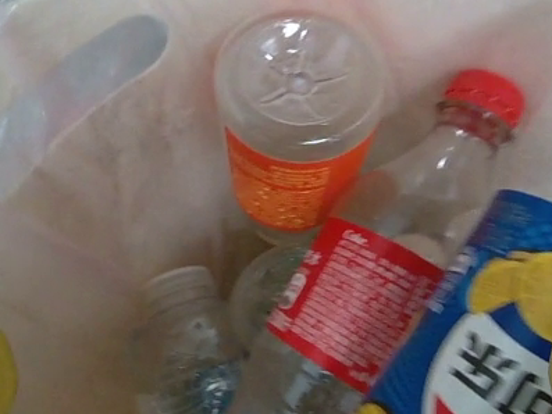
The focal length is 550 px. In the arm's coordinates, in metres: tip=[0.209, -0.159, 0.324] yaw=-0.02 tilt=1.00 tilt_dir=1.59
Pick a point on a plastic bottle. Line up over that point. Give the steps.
Plastic bottle: at (373, 266)
Going straight down, the gripper lands at: (300, 408)
Offset right in the image: about 0.025 m
Offset up in the image: about 0.041 m
Image right, in the arm's axes = (cos(yaw), sin(yaw)) = (cos(-0.02), sin(-0.02)) = (1.000, -0.020)
Image up, in the arm's axes = (-sin(yaw), cos(yaw)) = (0.020, 1.000)
Move = offset right * image right + offset up * image up = 0.025 * (1.000, -0.020) + 0.041 * (0.020, 1.000) = (0.026, 0.041) m
New position = tip + move = (0.209, -0.159) + (0.026, 0.041) = (0.235, -0.118) m
Distance to move = sqrt(0.026^2 + 0.041^2) = 0.049 m
Already lined up (within 0.02 m)? 0.049 >= 0.02, so no
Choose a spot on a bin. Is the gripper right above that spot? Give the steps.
Bin: at (17, 179)
Going straight down, the gripper lands at: (300, 408)
Offset right in the image: about -0.094 m
Offset up in the image: about 0.071 m
Image right, in the arm's axes = (cos(yaw), sin(yaw)) = (cos(-0.02), sin(-0.02)) = (1.000, -0.020)
Image up, in the arm's axes = (-sin(yaw), cos(yaw)) = (0.020, 1.000)
Move = offset right * image right + offset up * image up = -0.094 * (1.000, -0.020) + 0.071 * (0.020, 1.000) = (-0.093, 0.073) m
New position = tip + move = (0.209, -0.159) + (-0.093, 0.073) = (0.116, -0.086) m
Distance to move = sqrt((-0.093)^2 + 0.073^2) = 0.118 m
Lined up (within 0.02 m)? 0.118 >= 0.02, so no
